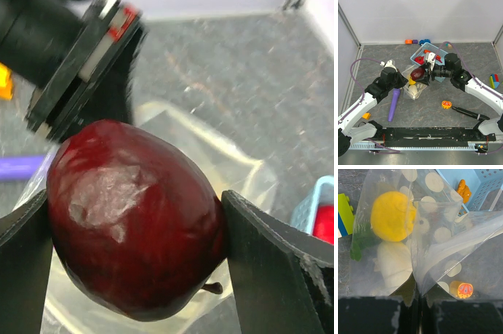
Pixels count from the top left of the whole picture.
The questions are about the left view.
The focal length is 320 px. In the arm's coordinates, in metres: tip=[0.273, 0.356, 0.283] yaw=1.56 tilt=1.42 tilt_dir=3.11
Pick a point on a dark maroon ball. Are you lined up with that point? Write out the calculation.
Dark maroon ball: pixel (136, 218)
Spot straight below the gripper: (141, 195)
Gap right in the image ~ -0.005 m
Gap up in the image ~ -0.024 m
Image right, in the arm's axes = (cos(yaw), sin(yaw)) = (cos(1.56), sin(1.56)) = (0.011, 1.000)
Image up, in the arm's axes = (-sin(yaw), cos(yaw)) = (-1.000, 0.011)
Move = gap right * image right + gap up * image up = -0.005 * (0.011, 1.000) + (-0.024) * (-1.000, 0.011) = (0.024, -0.005) m
New position = tip + move = (0.273, 0.356) + (0.024, -0.005) = (0.297, 0.351) m
Length of the move = sqrt(0.024**2 + (-0.005)**2) = 0.025 m
Lined up (within 0.02 m)? 0.025 >= 0.02, so no
